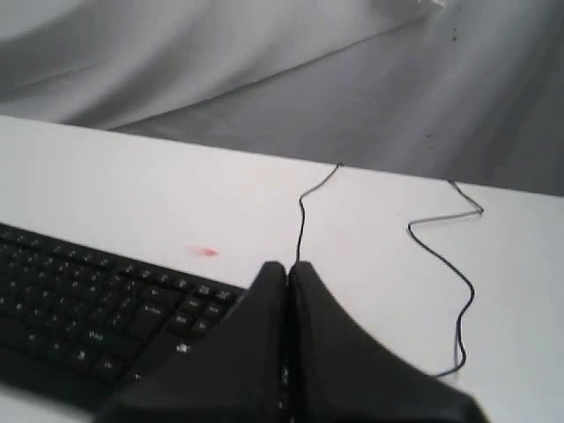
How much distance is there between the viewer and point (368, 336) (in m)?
0.075

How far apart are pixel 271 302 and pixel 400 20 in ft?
3.736

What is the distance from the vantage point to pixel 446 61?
1.115 metres

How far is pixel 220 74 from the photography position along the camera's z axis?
125.1cm

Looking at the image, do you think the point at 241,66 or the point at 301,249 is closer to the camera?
the point at 301,249

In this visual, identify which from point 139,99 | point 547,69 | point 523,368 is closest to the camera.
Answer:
point 523,368

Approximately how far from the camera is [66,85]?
1356 mm

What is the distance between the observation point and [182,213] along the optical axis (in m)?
0.561

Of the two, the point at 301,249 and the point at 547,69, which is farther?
the point at 547,69

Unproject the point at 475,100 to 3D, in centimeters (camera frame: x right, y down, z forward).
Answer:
(50.5, -24.2, 114.0)

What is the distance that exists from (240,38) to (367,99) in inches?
15.20

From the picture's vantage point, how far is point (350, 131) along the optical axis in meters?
1.258

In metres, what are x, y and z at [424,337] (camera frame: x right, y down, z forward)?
(0.127, 0.128, 0.389)

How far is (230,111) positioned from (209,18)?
0.263 metres

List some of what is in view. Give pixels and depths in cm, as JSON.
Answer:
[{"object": "keyboard", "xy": [79, 309], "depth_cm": 36.5}]

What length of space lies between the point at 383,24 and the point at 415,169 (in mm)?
412

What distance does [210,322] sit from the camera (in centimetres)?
35.5

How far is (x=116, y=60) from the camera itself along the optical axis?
1.283 metres
